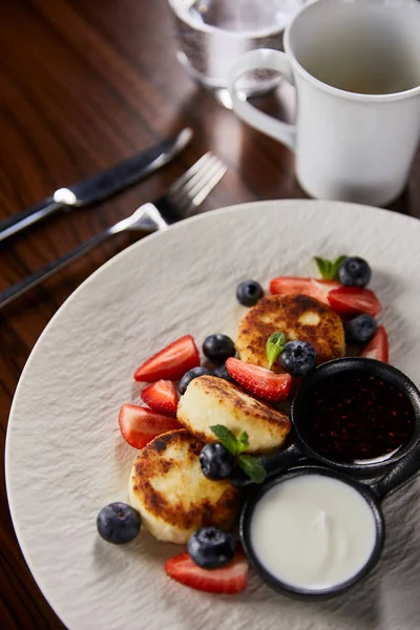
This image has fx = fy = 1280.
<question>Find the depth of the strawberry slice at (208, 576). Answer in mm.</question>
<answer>563 mm.</answer>
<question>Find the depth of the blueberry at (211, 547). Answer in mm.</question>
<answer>558 mm.</answer>
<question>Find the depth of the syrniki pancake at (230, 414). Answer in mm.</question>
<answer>585 mm.</answer>
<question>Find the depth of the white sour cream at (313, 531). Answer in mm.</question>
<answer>564 mm.</answer>
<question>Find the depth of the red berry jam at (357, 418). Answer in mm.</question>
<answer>604 mm.</answer>
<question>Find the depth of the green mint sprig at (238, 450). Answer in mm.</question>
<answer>576 mm.</answer>
